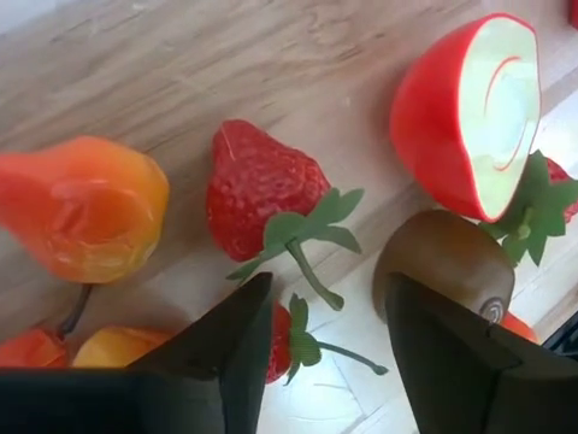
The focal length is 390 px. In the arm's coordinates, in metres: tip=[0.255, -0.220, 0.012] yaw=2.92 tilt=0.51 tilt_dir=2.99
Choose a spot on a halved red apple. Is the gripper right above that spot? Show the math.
Halved red apple: pixel (466, 110)
Spot straight below the gripper: (303, 265)
Error right in the image ≈ 0.024 m
Error up in the image ≈ 0.048 m
Image right, in the arm's axes = (cos(yaw), sin(yaw)) = (cos(2.92), sin(2.92)) = (-0.976, 0.220)
Image up, in the arm's axes = (-sin(yaw), cos(yaw)) = (-0.220, -0.976)
Move = error right × image right + error up × image up = 0.024 × (-0.976, 0.220) + 0.048 × (-0.220, -0.976) = (-0.034, -0.042) m
Goal = tip + move = (0.255, -0.220) + (-0.034, -0.042) = (0.221, -0.262) m
Length of the move = √((-0.034)² + (-0.042)²) = 0.054 m
Lined up (within 0.02 m)? 0.054 ≥ 0.02, so no
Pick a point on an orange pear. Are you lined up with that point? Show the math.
Orange pear: pixel (76, 204)
Spot straight below the gripper: (303, 265)
Error right in the image ≈ -0.059 m
Error up in the image ≈ 0.034 m
Image right, in the arm's axes = (cos(yaw), sin(yaw)) = (cos(2.92), sin(2.92)) = (-0.976, 0.220)
Image up, in the arm's axes = (-sin(yaw), cos(yaw)) = (-0.220, -0.976)
Move = error right × image right + error up × image up = -0.059 × (-0.976, 0.220) + 0.034 × (-0.220, -0.976) = (0.050, -0.046) m
Goal = tip + move = (0.255, -0.220) + (0.050, -0.046) = (0.305, -0.266) m
Length of the move = √(0.050² + (-0.046)²) = 0.068 m
Lined up (within 0.02 m)? 0.068 ≥ 0.02, so no
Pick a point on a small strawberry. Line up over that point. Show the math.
Small strawberry: pixel (283, 344)
Spot straight below the gripper: (303, 265)
Error right in the image ≈ -0.016 m
Error up in the image ≈ -0.013 m
Image right, in the arm's axes = (cos(yaw), sin(yaw)) = (cos(2.92), sin(2.92)) = (-0.976, 0.220)
Image up, in the arm's axes = (-sin(yaw), cos(yaw)) = (-0.220, -0.976)
Move = error right × image right + error up × image up = -0.016 × (-0.976, 0.220) + (-0.013) × (-0.220, -0.976) = (0.018, 0.009) m
Goal = tip + move = (0.255, -0.220) + (0.018, 0.009) = (0.273, -0.211) m
Length of the move = √(0.018² + 0.009²) = 0.02012 m
Lined up to begin with (within 0.02 m)? 0.02012 ≥ 0.02, so no
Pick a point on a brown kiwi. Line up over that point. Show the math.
Brown kiwi: pixel (442, 259)
Spot straight below the gripper: (303, 265)
Error right in the image ≈ 0.041 m
Error up in the image ≈ 0.001 m
Image right, in the arm's axes = (cos(yaw), sin(yaw)) = (cos(2.92), sin(2.92)) = (-0.976, 0.220)
Image up, in the arm's axes = (-sin(yaw), cos(yaw)) = (-0.220, -0.976)
Move = error right × image right + error up × image up = 0.041 × (-0.976, 0.220) + 0.001 × (-0.220, -0.976) = (-0.040, 0.008) m
Goal = tip + move = (0.255, -0.220) + (-0.040, 0.008) = (0.215, -0.212) m
Length of the move = √((-0.040)² + 0.008²) = 0.041 m
Lined up to begin with (within 0.02 m)? 0.041 ≥ 0.02, so no
